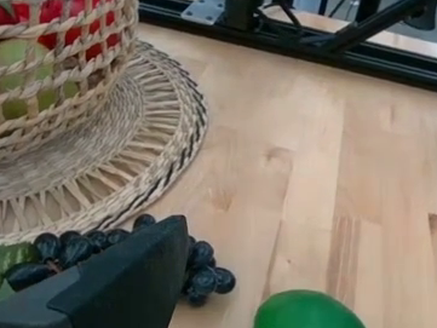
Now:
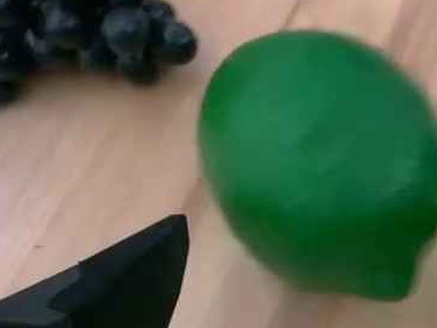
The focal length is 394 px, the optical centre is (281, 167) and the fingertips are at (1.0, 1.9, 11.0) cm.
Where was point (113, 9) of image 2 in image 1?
[199, 269]
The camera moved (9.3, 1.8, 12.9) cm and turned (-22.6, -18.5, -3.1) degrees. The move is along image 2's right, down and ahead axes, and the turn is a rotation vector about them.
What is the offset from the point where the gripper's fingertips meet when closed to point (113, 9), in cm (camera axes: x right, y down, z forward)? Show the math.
Same point in image 1: (199, 269)
Lens distortion: small
With the camera's turn undone = (199, 269) rotated by (22.6, 18.5, 3.1) degrees = (329, 108)
Parallax in x = 329 − 113 = 216 px
Pixels from centre = 329 − 281 = 48 px
Depth = (focal length × move right − pixels from centre × move ahead) ÷ parallax = (394 × 9.3 − 48 × 12.9) ÷ 216 = (3664.2 − 619.2) ÷ 216 = 3045 ÷ 216 = 14.1 cm
Right of the camera = (x − centre x) × depth ÷ focal length = (113 − 281) × 14.1 ÷ 394 = -6.0 cm
Down from the camera = (y − centre y) × depth ÷ focal length = (9 − 167) × 14.1 ÷ 394 = -5.7 cm
From the fingertips = (right, down, depth) − fingertips = (-6.0, -5.7, 14.1) − (1.0, 1.9, 11.0) = (-7.0, -7.6, 3.1) cm
Would the fingertips close on that exact spot? no
